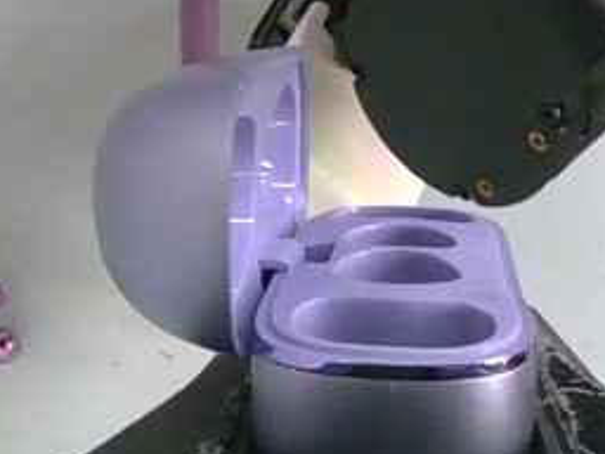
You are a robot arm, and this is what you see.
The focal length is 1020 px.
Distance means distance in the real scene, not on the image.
Please give distance of point 235,166 from point 414,242.
Answer: roughly 0.034 meters
In terms of distance to the camera, which is greater: point 414,242 or point 471,8?
Answer: point 471,8
what depth is point 362,261 at
Answer: roughly 0.112 meters
As seen in the photo, which lies farther from the camera: point 235,166 or point 48,431?
Answer: point 48,431
So how far away from us is point 497,440 in this picture?
Answer: roughly 0.095 meters
Point 48,431 and point 362,261: distance?
Answer: roughly 0.268 meters
I want to know how far point 542,261 is from the camera.
Answer: roughly 0.403 meters
